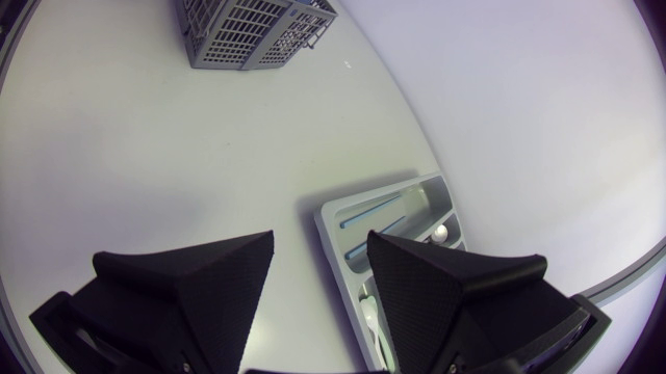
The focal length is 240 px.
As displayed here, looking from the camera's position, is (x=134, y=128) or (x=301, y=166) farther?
(x=301, y=166)

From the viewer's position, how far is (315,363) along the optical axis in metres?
0.184

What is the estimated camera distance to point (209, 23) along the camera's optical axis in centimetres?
16.8

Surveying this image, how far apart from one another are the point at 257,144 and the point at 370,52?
1.874 ft

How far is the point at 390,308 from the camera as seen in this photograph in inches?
3.45

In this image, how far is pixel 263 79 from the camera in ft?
0.950

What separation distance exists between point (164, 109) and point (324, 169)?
0.201 meters

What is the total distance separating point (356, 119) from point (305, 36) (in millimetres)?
187

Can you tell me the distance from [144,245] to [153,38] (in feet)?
0.751

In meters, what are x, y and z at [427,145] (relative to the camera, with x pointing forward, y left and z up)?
(0.644, -0.304, 0.086)

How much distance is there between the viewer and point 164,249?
5.72 inches

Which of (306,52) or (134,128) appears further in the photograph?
(306,52)

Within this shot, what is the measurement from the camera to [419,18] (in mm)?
584

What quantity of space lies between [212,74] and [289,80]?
122 mm

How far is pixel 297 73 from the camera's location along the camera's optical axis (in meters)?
0.344

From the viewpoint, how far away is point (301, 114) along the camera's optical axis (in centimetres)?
31.4

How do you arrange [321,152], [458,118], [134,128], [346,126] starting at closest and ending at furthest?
[134,128]
[321,152]
[346,126]
[458,118]

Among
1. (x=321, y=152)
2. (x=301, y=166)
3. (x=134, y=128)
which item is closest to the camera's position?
(x=134, y=128)

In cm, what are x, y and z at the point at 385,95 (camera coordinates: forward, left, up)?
(56.7, -15.9, 20.5)

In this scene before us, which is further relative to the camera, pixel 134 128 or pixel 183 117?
pixel 183 117

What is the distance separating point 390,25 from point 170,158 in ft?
2.516

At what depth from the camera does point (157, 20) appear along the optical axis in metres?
0.197

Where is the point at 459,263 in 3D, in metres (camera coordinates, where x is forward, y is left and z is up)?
(0.056, -0.039, -0.025)
